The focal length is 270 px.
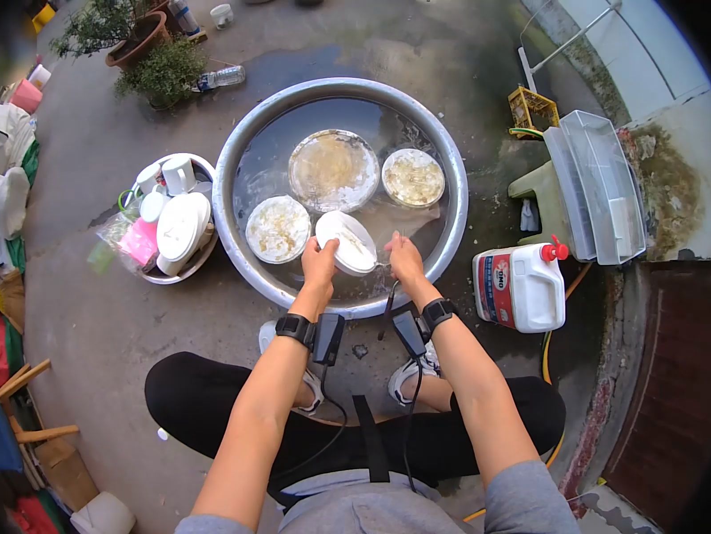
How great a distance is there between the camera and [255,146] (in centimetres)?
56.8

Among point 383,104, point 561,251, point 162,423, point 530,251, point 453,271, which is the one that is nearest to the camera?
point 162,423

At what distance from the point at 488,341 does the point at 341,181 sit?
0.597 meters

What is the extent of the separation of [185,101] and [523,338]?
133.9 centimetres

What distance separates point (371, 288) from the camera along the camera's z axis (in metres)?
0.566

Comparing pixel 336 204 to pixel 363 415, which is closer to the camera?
pixel 363 415

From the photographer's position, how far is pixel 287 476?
0.358m

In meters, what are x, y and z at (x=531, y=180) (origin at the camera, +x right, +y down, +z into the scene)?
(0.471, -0.232, 0.592)

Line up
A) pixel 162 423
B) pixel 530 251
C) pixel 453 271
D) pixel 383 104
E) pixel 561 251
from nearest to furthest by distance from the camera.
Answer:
pixel 162 423, pixel 561 251, pixel 530 251, pixel 383 104, pixel 453 271

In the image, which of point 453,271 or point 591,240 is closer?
point 591,240

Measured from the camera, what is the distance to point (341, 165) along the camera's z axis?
571 millimetres

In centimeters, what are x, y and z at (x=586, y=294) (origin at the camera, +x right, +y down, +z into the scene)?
(82.7, 8.7, 70.8)

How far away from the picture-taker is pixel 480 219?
0.715 meters

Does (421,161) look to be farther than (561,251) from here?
Yes

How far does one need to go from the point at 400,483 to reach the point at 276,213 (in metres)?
0.573

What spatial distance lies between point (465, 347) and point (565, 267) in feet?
2.302

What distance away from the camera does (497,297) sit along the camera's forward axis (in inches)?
22.45

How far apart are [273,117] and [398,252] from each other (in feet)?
1.433

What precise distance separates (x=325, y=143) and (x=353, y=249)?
253 millimetres

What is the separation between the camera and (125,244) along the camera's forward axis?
469 mm

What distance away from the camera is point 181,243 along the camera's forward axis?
1.575ft

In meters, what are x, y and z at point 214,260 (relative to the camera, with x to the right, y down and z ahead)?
(-0.376, -0.018, 0.662)

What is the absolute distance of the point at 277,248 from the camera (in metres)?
0.562
